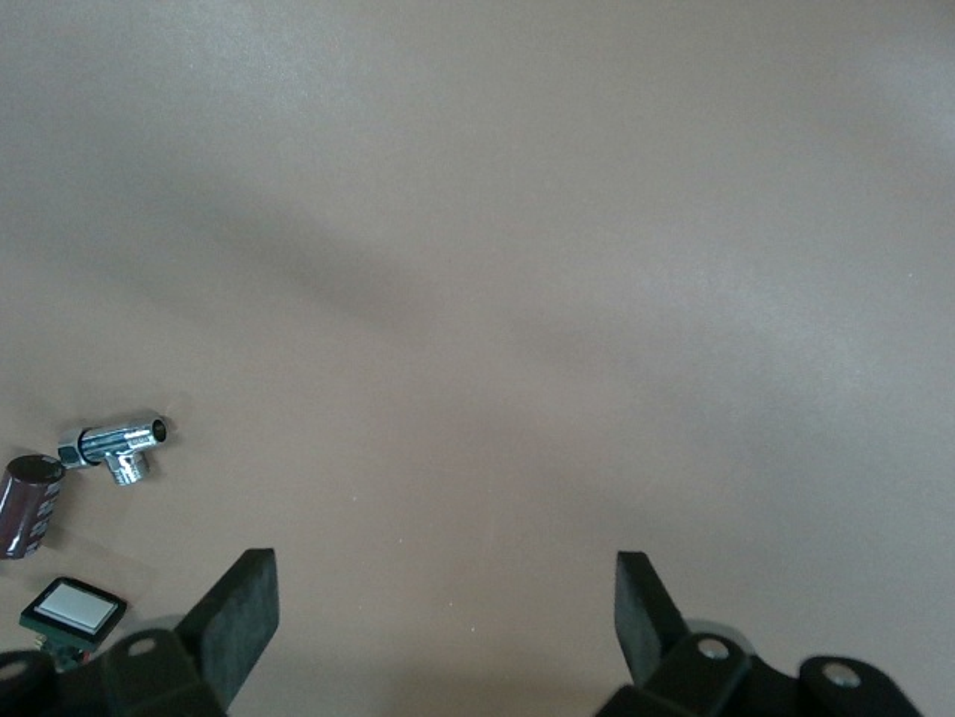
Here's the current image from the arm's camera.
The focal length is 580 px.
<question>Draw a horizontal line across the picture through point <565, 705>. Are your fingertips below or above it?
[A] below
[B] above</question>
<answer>B</answer>
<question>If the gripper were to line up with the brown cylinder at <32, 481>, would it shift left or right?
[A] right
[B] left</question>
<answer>B</answer>
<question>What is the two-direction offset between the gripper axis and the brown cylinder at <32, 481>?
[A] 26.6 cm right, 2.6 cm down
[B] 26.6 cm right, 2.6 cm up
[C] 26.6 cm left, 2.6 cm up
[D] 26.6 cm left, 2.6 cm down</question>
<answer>D</answer>
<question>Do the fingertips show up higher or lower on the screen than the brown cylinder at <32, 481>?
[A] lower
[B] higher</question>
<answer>A</answer>
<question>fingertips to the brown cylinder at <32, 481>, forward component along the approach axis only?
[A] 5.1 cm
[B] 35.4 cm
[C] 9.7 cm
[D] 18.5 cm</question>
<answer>D</answer>
